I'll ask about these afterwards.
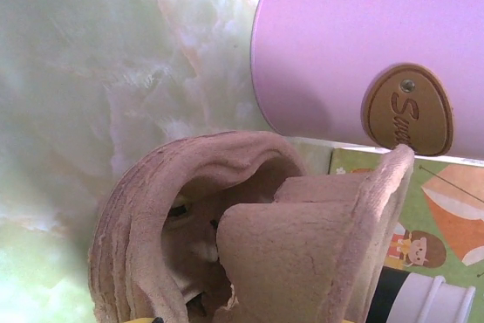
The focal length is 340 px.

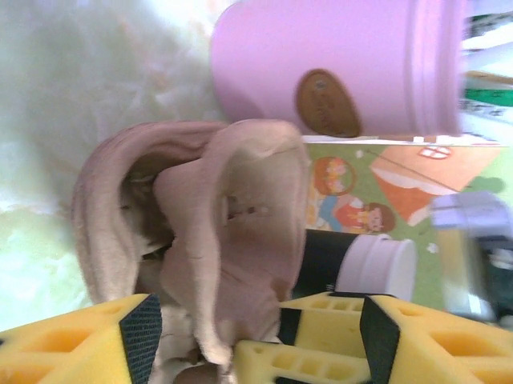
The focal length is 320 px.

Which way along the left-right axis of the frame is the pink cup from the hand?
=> right
